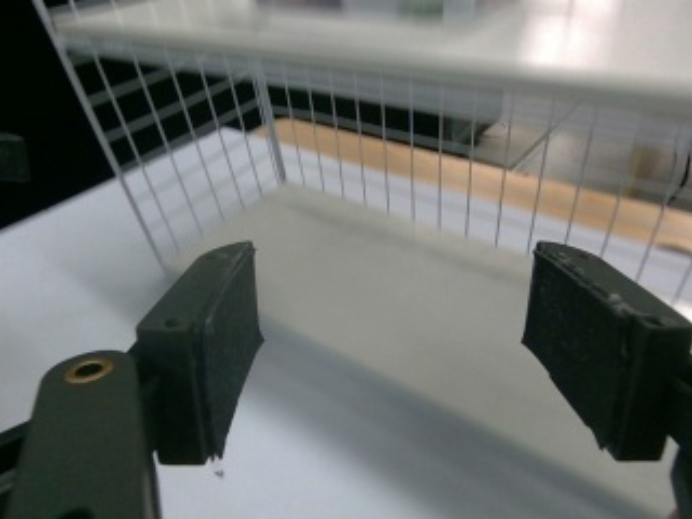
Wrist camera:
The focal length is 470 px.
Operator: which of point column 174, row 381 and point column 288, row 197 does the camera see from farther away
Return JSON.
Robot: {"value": "point column 288, row 197"}
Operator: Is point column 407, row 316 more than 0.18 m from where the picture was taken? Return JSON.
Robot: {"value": true}
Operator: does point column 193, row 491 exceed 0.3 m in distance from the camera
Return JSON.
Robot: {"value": false}
